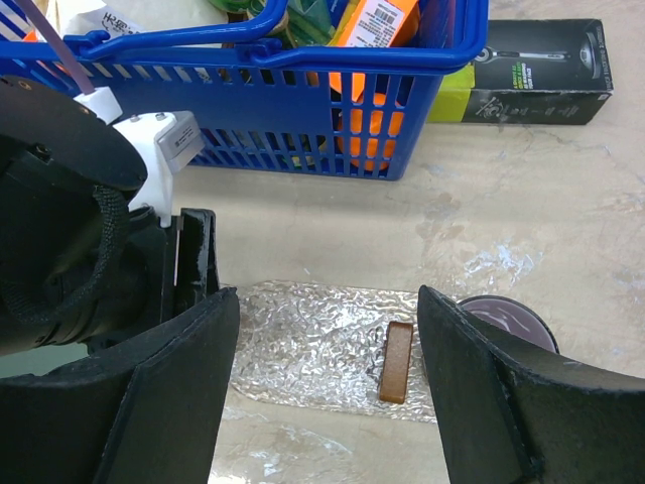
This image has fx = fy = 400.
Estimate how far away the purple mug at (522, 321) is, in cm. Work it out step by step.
Actual span ≈ 6.2 cm
Opposite edges: (471, 297), (553, 336)
Apparent span = √((553 − 471)² + (336 − 297)²) = 91 px
Distance from the camera = focal length × actual span / apparent span = 400 × 6.2 / 91 = 27.3 cm
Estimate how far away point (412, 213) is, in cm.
42.0
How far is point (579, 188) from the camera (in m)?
0.411
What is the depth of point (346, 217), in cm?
42.5
